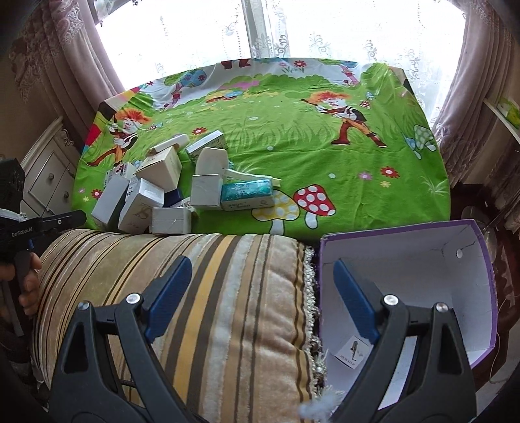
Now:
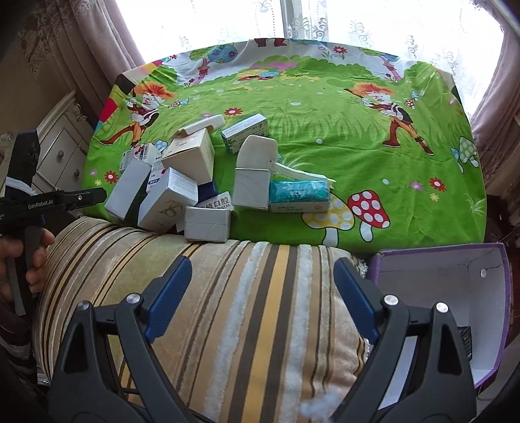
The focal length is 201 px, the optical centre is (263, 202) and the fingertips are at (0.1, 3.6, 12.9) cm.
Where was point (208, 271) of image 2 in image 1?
[165, 253]
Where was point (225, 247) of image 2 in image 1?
[182, 237]
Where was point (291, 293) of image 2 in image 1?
[226, 266]
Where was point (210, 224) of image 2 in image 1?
[171, 220]
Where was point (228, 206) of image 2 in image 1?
[189, 207]
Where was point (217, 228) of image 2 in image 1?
[177, 223]
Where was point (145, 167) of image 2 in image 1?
[124, 181]
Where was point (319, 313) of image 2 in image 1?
[251, 281]
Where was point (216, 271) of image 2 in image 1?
[171, 253]
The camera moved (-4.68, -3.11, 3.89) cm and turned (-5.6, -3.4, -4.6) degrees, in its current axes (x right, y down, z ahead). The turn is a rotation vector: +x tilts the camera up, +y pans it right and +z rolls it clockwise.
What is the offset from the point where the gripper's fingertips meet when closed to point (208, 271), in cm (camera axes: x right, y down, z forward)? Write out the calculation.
Same point in image 1: (165, 253)
Lens distortion: large, but it has little effect on this depth
Corrected for the turn = (165, 253) rotated by (5.6, 3.4, 4.6) degrees = (178, 224)
Shift in y = 224 − 271 = -47 px
Pixels from centre = 224 − 202 = 22 px
Depth = (focal length × move down − pixels from centre × move ahead) ÷ shift = (201 × (-3.11) − 22 × 3.89) ÷ (-47) = (-625.11 − 85.58) ÷ (-47) = -710.69 ÷ (-47) = 15.1 cm
Right of the camera ≈ -4.4 cm
Down from the camera ≈ 5.6 cm
From the fingertips = (right, down, depth) − fingertips = (-4.4, 5.6, 15.1) − (0.1, 3.6, 12.9) = (-4.5, 2.0, 2.2) cm
Would the fingertips close on that exact spot? no
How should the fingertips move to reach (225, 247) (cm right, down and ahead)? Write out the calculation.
Same point in image 1: (182, 237)
Lens distortion: small
Corrected for the turn = (182, 237) rotated by (5.6, 3.4, 4.6) degrees = (195, 211)
Shift in y = 211 − 247 = -36 px
Pixels from centre = 211 − 202 = 9 px
Depth = (focal length × move down − pixels from centre × move ahead) ÷ shift = (201 × (-3.11) − 9 × 3.89) ÷ (-36) = (-625.11 − 35.01) ÷ (-36) = -660.12 ÷ (-36) = 18.3 cm
Right of the camera ≈ -3.6 cm
Down from the camera ≈ 4.2 cm
From the fingertips = (right, down, depth) − fingertips = (-3.6, 4.2, 18.3) − (0.1, 3.6, 12.9) = (-3.7, 0.6, 5.4) cm
Would the fingertips close on that exact spot? no
